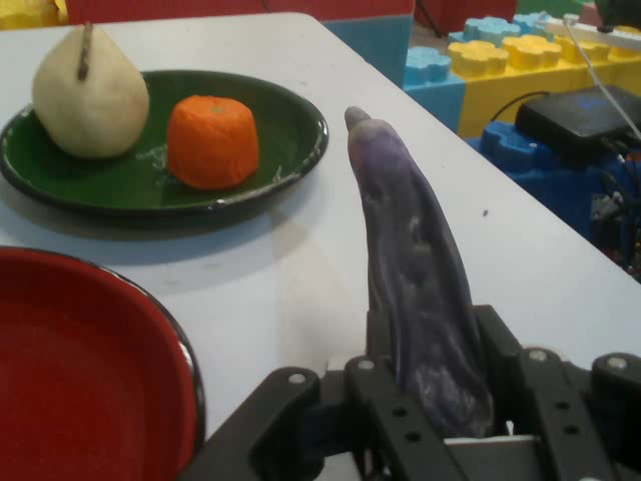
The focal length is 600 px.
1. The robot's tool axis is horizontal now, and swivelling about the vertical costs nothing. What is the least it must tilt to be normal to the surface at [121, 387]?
around 64°
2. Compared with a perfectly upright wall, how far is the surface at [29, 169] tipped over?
around 42°
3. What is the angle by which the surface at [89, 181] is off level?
around 4°
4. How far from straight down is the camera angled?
around 54°
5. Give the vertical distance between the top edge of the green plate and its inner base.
around 30 millimetres
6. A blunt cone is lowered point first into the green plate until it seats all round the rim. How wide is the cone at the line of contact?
around 203 millimetres
